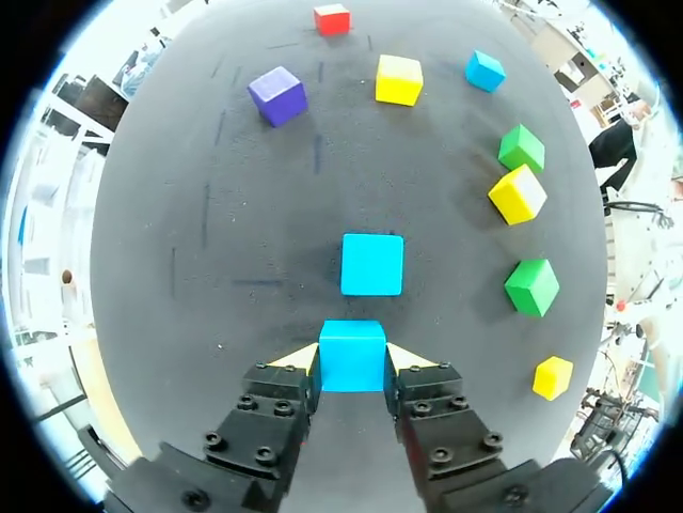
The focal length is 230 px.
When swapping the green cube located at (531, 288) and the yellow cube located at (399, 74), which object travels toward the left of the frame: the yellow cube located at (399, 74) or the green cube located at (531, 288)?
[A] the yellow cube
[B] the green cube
B
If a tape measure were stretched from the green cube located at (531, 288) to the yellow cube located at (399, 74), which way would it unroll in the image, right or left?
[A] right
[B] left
B
